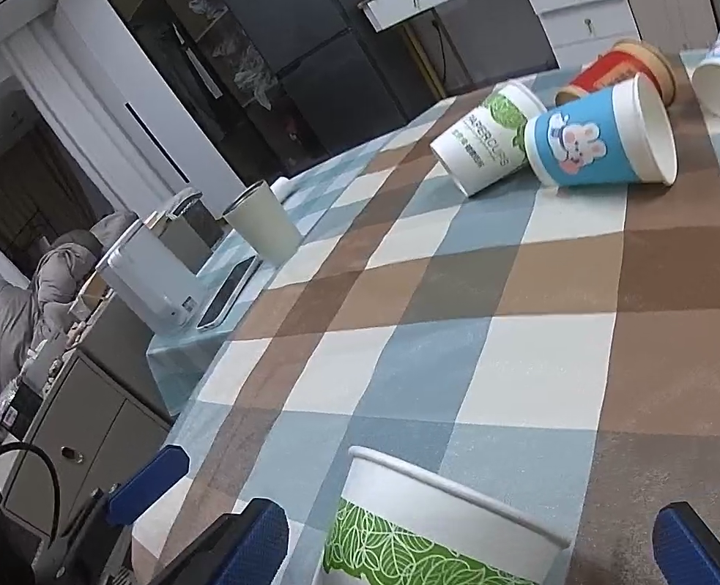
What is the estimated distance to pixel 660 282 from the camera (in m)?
0.190

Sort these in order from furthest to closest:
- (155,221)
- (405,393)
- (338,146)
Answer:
(338,146)
(155,221)
(405,393)

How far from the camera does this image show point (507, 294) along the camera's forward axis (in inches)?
9.74

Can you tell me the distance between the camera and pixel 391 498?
98 mm

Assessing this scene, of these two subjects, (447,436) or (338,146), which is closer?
(447,436)

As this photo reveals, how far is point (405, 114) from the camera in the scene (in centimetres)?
218.5

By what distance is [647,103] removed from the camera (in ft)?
0.772

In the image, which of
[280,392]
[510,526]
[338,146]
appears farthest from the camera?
[338,146]

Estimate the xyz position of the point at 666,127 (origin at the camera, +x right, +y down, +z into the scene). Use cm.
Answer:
(20.3, -13.1, 25.0)

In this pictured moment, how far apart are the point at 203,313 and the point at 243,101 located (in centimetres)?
238.5

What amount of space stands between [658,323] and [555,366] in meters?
0.054

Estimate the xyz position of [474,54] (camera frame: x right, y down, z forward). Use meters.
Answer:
(0.533, -1.338, 2.182)

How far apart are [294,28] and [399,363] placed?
7.642 feet

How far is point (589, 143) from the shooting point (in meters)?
0.244

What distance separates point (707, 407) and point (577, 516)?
0.226 ft

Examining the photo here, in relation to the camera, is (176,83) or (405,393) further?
(176,83)

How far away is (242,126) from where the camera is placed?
9.972 feet

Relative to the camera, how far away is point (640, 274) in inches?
7.93

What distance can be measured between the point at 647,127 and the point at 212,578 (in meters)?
0.316

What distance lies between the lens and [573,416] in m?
0.166

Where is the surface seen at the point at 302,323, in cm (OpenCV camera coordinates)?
(-4.6, 2.4, 36.3)

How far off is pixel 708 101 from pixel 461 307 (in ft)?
0.952

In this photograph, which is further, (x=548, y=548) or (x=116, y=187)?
(x=116, y=187)
